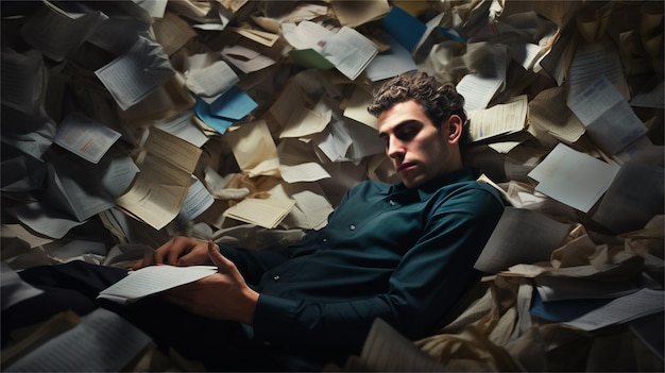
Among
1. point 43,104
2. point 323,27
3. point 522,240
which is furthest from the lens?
point 323,27

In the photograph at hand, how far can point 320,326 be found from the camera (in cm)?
99

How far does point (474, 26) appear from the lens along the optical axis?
155cm

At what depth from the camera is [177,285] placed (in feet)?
3.15

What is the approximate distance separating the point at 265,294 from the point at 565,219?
647mm

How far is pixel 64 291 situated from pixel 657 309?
984mm

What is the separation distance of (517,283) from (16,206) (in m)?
1.09

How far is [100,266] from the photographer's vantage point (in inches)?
45.2

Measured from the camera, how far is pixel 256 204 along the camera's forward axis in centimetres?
153

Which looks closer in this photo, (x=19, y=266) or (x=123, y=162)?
(x=19, y=266)

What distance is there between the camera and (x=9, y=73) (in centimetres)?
124

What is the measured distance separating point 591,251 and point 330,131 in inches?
34.3

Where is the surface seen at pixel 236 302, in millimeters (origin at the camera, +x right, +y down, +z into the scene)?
(-174, 210, 1009)

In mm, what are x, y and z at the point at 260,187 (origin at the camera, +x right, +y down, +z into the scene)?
(-213, 3, 1659)

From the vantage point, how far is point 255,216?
148cm

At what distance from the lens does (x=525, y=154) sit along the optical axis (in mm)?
1357

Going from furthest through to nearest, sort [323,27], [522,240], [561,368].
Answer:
[323,27] → [522,240] → [561,368]

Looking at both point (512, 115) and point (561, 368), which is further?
point (512, 115)

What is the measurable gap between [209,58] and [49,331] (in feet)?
3.30

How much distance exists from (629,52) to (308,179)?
0.86 meters

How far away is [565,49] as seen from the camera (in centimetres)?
131

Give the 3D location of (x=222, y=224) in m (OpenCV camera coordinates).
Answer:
(-0.30, 0.11, 1.54)

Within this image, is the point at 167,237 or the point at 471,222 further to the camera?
the point at 167,237
